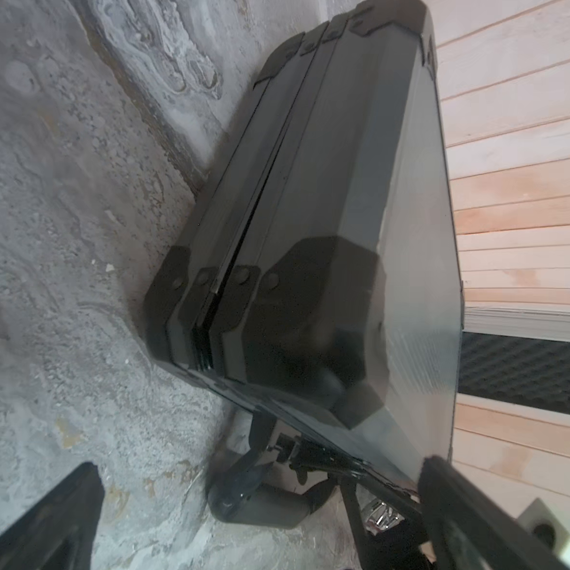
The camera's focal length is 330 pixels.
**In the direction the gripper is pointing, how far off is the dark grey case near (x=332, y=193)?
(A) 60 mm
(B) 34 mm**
(A) 60 mm

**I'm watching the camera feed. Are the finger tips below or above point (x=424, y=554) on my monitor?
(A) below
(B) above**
(B) above

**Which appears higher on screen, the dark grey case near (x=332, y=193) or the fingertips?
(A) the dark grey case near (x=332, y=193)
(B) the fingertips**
(A) the dark grey case near (x=332, y=193)

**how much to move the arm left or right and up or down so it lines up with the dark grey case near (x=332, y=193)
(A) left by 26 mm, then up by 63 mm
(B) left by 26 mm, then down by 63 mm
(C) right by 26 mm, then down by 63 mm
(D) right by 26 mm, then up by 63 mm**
(D) right by 26 mm, then up by 63 mm

